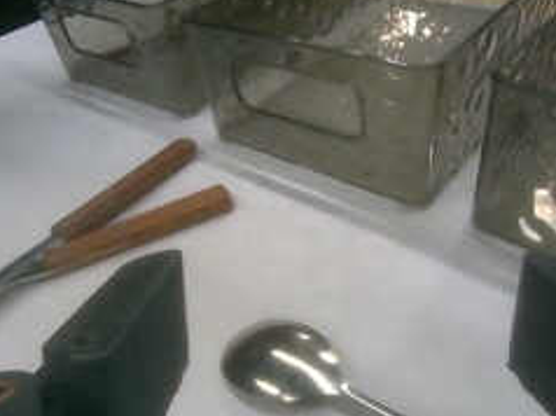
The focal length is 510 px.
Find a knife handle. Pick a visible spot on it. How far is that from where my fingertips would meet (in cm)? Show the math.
Where the fingertips would meet: pixel (343, 277), depth ≈ 11.2 cm
Knife handle: pixel (94, 213), depth ≈ 27.1 cm
Ahead = object depth - fingertip depth = 27.1 - 11.2 = 15.9 cm
Right of the fingertips ≈ -12.0 cm
Down from the fingertips ≈ -2.5 cm
Total distance = sqrt(ahead^2 + right^2 + down^2) = sqrt(15.9^2 + (-12.0)^2 + (-2.5)^2) = 20.1 cm
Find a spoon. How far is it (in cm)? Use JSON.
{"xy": [281, 370], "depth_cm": 20.1}
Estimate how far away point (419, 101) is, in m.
0.218
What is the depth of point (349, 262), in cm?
24.0
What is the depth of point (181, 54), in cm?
32.6
